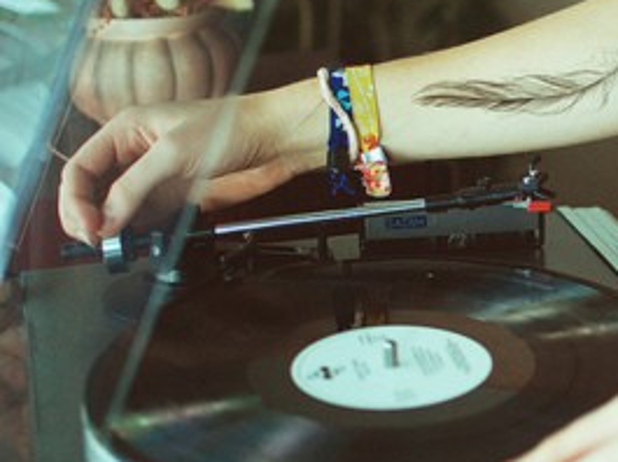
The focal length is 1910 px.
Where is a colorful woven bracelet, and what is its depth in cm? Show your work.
Position in the image: (339, 141)
Edge pixels: (327, 71), (348, 194)
Span in pixels = sqrt((348 - 327)**2 + (194 - 71)**2) = 125 px
True span ~ 7.1 cm
Distance from the camera = focal length * true span / span in pixels = 1910 * 7.1 / 125 = 108.5 cm
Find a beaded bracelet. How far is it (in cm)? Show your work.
Position in the image: (355, 129)
Edge pixels: (341, 68), (371, 197)
Span in pixels = sqrt((371 - 341)**2 + (197 - 68)**2) = 132 px
True span ~ 7.4 cm
Distance from the camera = focal length * true span / span in pixels = 1910 * 7.4 / 132 = 107.1 cm
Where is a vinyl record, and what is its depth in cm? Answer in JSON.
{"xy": [357, 397], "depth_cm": 85.5}
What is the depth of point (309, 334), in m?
0.92
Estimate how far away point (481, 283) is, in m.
0.98
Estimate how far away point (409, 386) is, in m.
0.87
